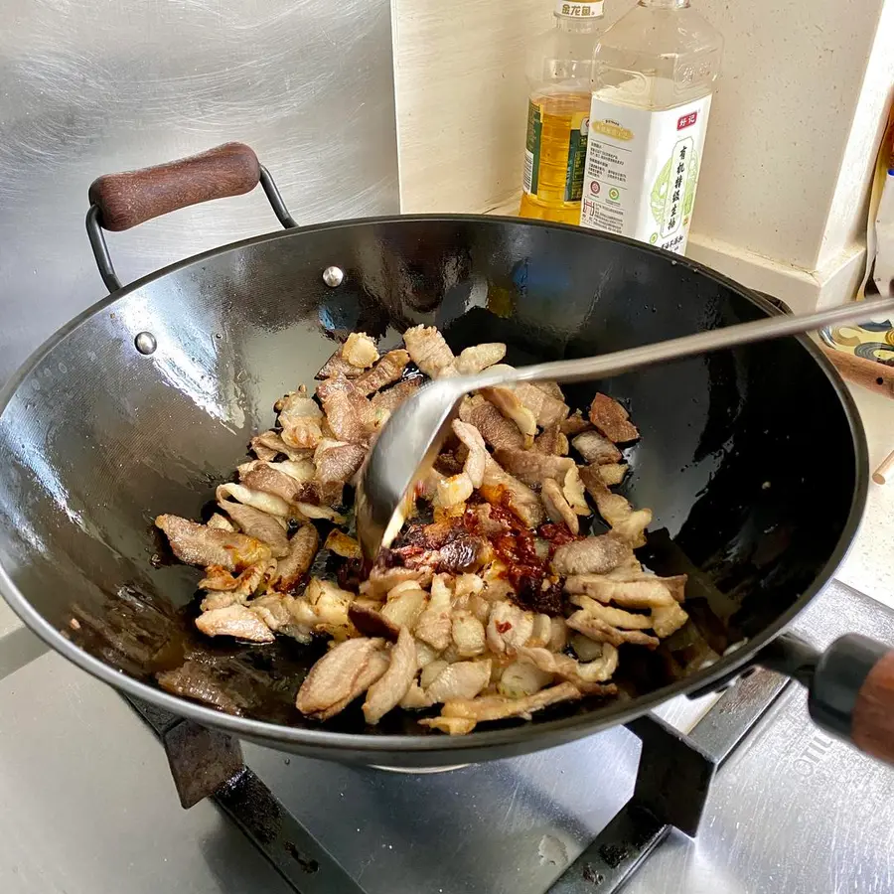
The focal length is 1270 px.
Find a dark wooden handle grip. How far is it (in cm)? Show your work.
Pixel: (175, 185)
Edges: (91, 203), (256, 163)
Apparent span = sqrt((256 - 91)^2 + (203 - 163)^2) = 170 px
Actual span: about 9.0 cm
Distance from the camera = focal length * actual span / apparent span = 1270 * 9.0 / 170 = 67.2 cm
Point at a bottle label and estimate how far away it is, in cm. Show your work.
Pixel: (644, 170)
Edges: (632, 237), (654, 112)
Apparent span = sqrt((654 - 632)^2 + (237 - 112)^2) = 127 px
Actual span: about 8.1 cm
Distance from the camera = focal length * actual span / apparent span = 1270 * 8.1 / 127 = 81.0 cm
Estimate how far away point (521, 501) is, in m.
0.708
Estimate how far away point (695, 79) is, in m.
0.822
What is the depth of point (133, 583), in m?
0.638
